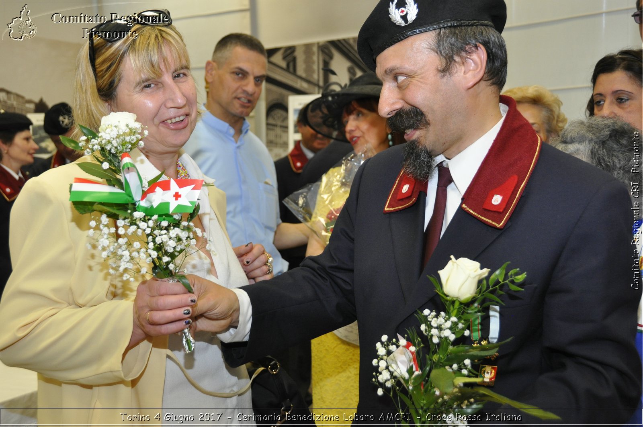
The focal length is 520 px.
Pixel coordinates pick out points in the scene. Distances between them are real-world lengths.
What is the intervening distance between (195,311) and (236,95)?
2.88 metres

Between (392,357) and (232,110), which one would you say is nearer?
(392,357)

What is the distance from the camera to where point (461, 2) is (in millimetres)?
1678

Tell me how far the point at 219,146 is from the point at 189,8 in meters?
1.01

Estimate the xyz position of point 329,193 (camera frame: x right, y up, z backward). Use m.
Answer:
(0.05, 0.12, -3.06)

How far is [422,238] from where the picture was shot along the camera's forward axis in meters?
1.69

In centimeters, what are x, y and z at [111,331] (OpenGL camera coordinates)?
(-63, -35, -158)

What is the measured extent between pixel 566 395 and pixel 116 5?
7.25ft

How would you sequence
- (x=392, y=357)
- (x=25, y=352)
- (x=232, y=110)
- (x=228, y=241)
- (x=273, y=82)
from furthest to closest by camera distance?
(x=273, y=82)
(x=232, y=110)
(x=228, y=241)
(x=25, y=352)
(x=392, y=357)

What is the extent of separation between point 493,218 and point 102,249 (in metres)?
1.19

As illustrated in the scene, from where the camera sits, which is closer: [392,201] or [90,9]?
[392,201]

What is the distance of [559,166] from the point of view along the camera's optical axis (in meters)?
1.59

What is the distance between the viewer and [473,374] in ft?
4.73

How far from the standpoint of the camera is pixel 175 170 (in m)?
2.10

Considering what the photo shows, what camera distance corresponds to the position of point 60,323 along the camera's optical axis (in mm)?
1569

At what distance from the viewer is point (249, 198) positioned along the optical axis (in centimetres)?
395

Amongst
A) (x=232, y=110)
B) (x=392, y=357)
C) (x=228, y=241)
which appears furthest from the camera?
(x=232, y=110)

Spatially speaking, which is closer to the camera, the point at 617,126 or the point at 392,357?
the point at 392,357

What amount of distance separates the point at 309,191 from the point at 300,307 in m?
1.45

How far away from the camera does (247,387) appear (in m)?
2.03

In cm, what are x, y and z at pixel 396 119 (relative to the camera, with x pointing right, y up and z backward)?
(25, 32, -178)

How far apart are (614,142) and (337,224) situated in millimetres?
1299

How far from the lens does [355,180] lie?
6.68 feet
